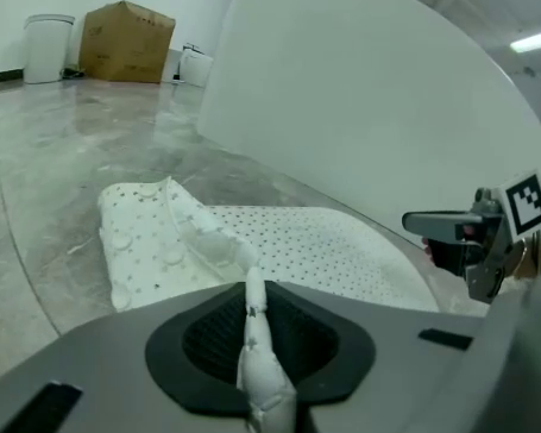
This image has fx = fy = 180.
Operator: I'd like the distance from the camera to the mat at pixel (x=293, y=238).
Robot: Around 241 mm.
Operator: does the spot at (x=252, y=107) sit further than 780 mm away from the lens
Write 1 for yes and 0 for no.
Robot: 0
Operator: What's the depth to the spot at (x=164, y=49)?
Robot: Around 1034 mm.
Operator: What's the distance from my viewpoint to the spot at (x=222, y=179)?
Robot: Around 342 mm.
